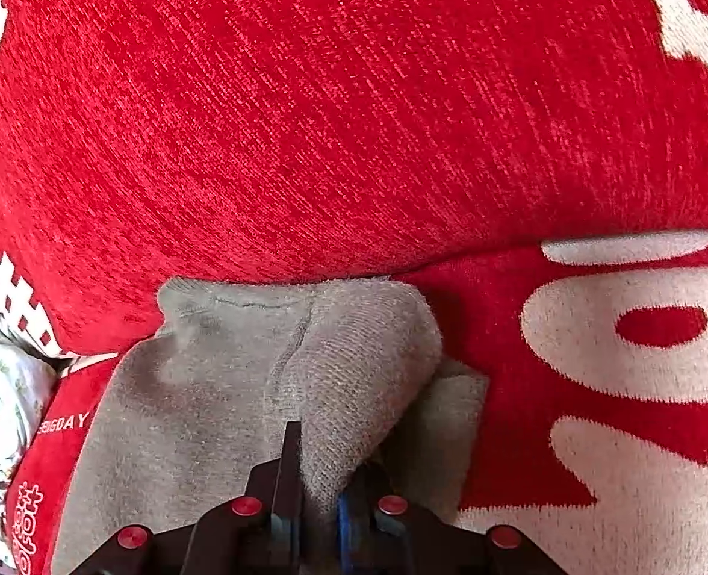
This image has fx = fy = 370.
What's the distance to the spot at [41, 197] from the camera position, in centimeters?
19 cm

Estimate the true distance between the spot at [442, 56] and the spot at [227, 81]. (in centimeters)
7 cm

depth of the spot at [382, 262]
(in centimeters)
17 cm

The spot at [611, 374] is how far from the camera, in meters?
0.11 m

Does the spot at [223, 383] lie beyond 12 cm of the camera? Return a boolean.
true

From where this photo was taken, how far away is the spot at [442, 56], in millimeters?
89 mm

